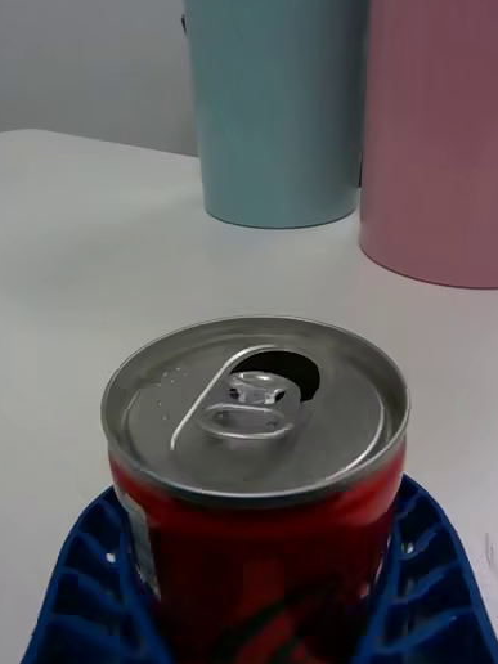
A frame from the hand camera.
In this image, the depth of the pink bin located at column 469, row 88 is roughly 27.0 centimetres.
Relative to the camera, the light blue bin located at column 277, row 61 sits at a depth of 36.0 centimetres.
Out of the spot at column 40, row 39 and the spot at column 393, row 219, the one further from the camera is the spot at column 40, row 39.
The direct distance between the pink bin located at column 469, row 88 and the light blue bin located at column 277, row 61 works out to 14.9 centimetres.
